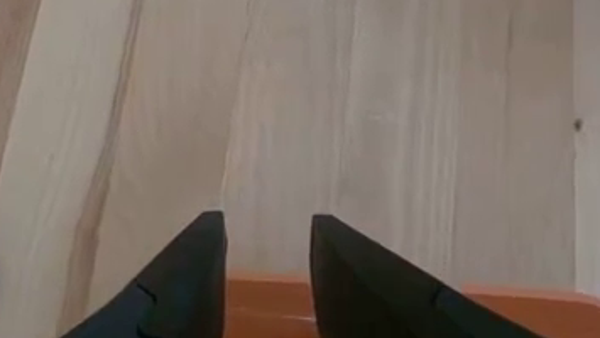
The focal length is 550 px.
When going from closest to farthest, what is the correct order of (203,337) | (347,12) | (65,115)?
(203,337) → (65,115) → (347,12)

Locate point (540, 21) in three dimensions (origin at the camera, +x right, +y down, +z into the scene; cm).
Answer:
(10.2, -6.4, 24.9)

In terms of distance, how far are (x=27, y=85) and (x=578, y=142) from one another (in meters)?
0.231

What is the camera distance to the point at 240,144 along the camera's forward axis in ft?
0.742

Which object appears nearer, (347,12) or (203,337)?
(203,337)

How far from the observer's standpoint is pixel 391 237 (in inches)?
8.86

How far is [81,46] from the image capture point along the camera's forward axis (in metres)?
0.227

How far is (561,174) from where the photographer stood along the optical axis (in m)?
0.236

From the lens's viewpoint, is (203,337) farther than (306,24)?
No

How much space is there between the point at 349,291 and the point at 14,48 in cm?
20.5

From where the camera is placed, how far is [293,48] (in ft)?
0.776

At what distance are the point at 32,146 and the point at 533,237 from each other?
8.09 inches

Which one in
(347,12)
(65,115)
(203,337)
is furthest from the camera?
(347,12)

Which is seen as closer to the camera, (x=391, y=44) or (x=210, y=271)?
(x=210, y=271)

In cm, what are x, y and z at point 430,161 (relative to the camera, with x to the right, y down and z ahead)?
(5.2, -0.3, 23.2)

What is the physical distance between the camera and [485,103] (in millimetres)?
239

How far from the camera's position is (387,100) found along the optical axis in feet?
0.774

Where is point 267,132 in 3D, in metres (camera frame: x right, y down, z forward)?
(-0.014, -0.015, 0.228)

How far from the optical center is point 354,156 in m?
0.230

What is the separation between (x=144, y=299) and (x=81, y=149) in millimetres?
170

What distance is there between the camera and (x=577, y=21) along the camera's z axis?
251mm

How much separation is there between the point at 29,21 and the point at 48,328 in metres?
0.132

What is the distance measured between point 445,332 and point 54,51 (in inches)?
8.39
